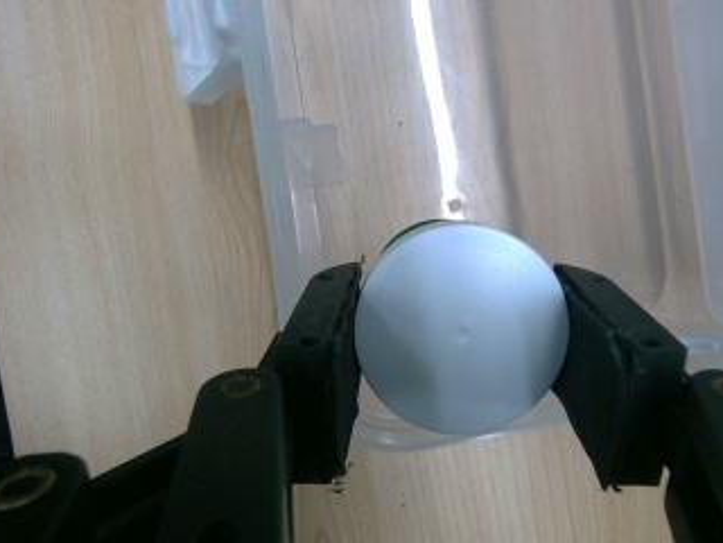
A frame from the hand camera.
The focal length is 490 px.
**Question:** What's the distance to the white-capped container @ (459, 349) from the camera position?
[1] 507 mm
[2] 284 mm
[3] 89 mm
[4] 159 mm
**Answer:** 3

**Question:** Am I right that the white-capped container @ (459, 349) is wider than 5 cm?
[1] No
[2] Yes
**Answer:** 1

